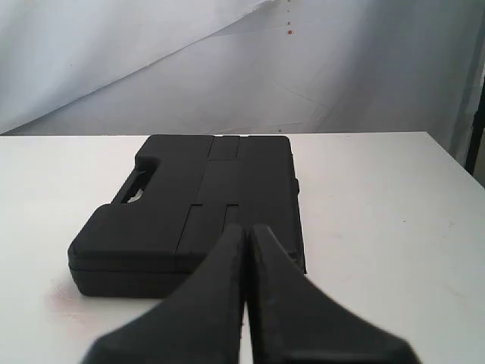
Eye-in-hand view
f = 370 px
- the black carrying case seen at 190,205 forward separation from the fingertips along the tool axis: 26 centimetres
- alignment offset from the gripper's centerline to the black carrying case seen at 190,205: left: 5 centimetres, down: 10 centimetres
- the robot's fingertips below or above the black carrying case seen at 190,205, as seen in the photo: below
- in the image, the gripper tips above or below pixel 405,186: below
